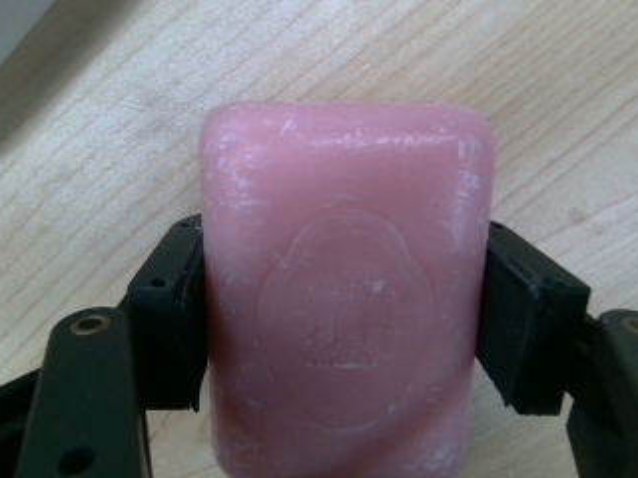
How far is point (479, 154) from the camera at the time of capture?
0.235 feet

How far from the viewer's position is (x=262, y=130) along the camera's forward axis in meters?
0.069

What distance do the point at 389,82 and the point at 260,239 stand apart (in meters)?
0.055

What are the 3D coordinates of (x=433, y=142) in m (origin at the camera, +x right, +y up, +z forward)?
(0.018, 0.015, 0.070)

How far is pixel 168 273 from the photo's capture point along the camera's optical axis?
0.072 metres

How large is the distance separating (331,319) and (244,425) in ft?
0.088

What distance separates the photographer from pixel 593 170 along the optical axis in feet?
0.359

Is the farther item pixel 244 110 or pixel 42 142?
pixel 42 142

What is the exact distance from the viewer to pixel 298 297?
2.84 inches

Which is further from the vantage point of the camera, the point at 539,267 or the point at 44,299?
the point at 44,299

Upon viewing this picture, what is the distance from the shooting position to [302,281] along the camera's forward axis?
0.072 meters

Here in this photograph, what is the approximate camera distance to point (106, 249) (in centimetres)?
10.7

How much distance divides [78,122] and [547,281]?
10.4 centimetres

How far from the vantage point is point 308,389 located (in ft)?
0.248

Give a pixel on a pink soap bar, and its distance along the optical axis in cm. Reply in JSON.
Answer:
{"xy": [347, 299], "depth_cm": 7.3}

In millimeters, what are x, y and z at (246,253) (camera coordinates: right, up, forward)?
(-12, -2, 71)

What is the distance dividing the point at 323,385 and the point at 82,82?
0.087 meters

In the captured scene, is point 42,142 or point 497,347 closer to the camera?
point 497,347
